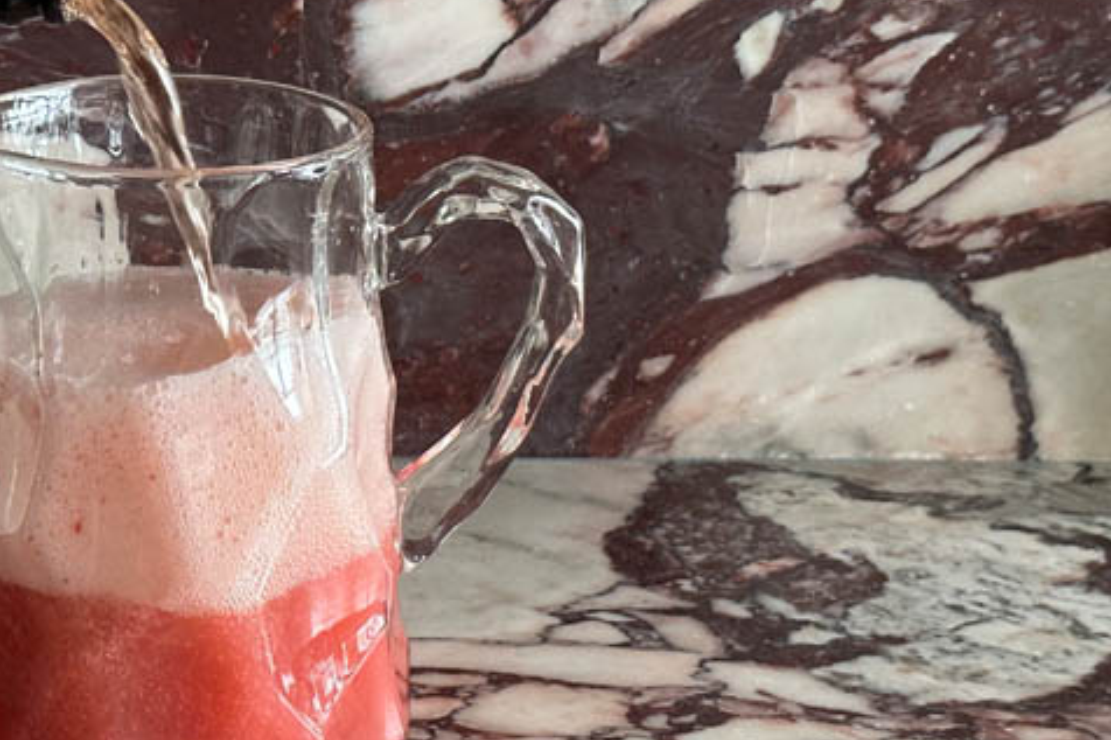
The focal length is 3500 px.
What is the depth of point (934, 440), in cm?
126.7
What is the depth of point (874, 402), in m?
1.262
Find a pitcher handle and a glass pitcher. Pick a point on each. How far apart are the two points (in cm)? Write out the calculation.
Pitcher handle: at (526, 358), depth ~ 98.0 cm
Glass pitcher: at (178, 442), depth ~ 89.1 cm
Difference in the image plane ~ 10.0 cm
Depth difference = 98.0 - 89.1 = 8.9 cm
Straight-line distance = sqrt(difference in the image plane**2 + depth difference**2) = sqrt(10.0**2 + 8.9**2) = 13.4 cm
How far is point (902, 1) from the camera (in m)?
1.214
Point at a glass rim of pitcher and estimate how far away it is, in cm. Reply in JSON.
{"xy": [129, 171], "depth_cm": 88.6}
